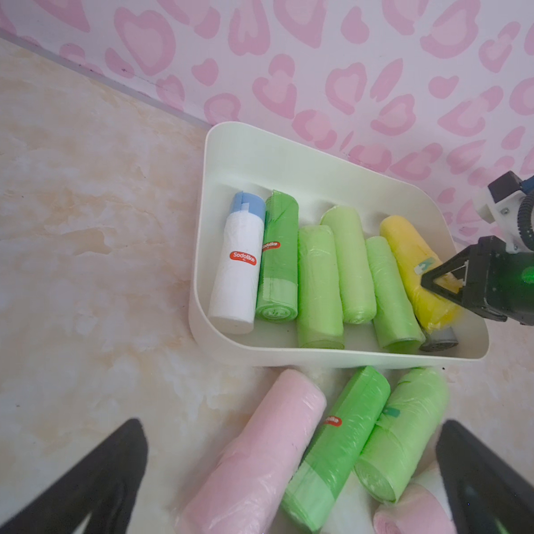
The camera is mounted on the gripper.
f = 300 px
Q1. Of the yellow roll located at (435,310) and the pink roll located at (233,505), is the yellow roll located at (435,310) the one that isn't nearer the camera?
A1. yes

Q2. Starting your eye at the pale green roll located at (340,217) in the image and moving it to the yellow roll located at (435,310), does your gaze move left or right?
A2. right

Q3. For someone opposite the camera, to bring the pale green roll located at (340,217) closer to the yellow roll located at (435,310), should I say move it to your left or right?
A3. left

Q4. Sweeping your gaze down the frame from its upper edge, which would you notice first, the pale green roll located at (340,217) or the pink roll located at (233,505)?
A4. the pale green roll

